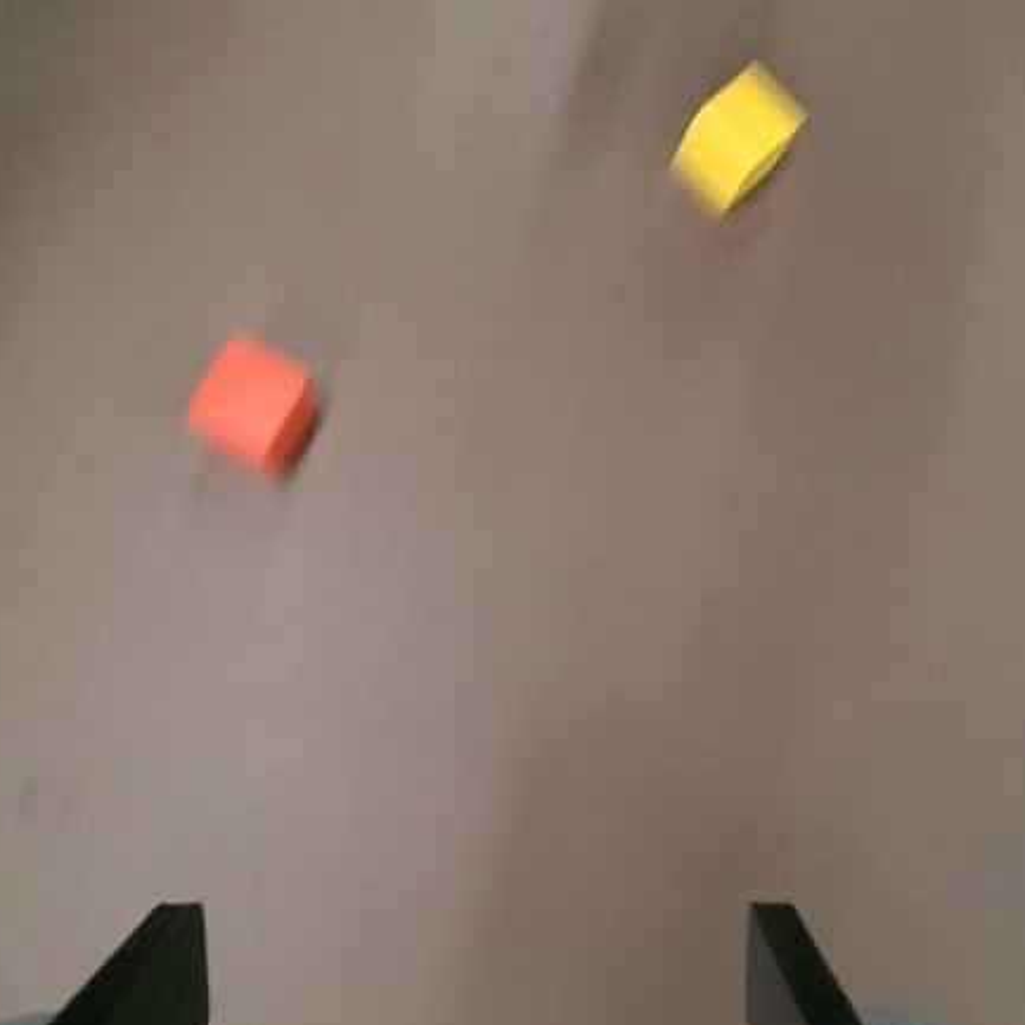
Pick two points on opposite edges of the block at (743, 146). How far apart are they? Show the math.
Actual size ≈ 5.8 cm
Edge pixels: (703, 105), (768, 171)
Size in the image = √((768 - 703)² + (171 - 105)²) = 93 px
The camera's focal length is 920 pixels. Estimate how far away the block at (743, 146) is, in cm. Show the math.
Depth = focal length × actual size / size in the image = 920 × 5.8 / 93 = 57.4 cm
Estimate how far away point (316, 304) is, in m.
0.57
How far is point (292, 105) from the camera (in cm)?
58.7
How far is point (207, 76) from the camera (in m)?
0.58
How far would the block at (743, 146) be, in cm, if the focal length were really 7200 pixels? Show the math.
Depth = focal length × actual size / size in the image = 7200 × 5.8 / 93 = 449.0 cm
